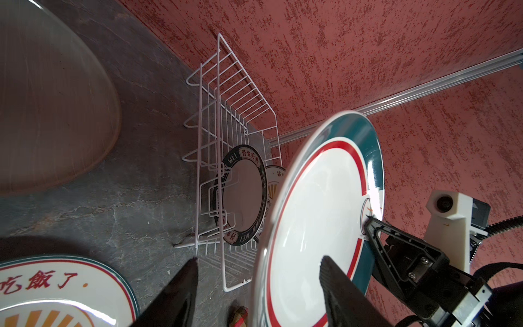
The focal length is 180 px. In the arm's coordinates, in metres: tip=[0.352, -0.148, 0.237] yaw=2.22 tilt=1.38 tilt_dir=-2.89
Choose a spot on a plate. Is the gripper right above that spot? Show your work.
Plate: at (64, 291)
Going straight down, the gripper lands at: (55, 288)
Error right in the picture ≈ 0.008 m
Error up in the picture ≈ -0.001 m
Picture right, in the arm's axes = (cos(yaw), sin(yaw)) = (cos(2.22), sin(2.22)) = (-0.605, 0.797)
Picture up, in the arm's axes = (-sin(yaw), cos(yaw)) = (-0.797, -0.605)
Move = error right × picture right + error up × picture up = 0.008 × (-0.605, 0.797) + (-0.001) × (-0.797, -0.605) = (-0.004, 0.007) m
Target = tip + move = (0.352, -0.148) + (-0.004, 0.007) = (0.348, -0.141) m
Distance to move = √((-0.004)² + 0.007²) = 0.008 m
Lined up (within 0.02 m)? 0.008 < 0.02, so yes
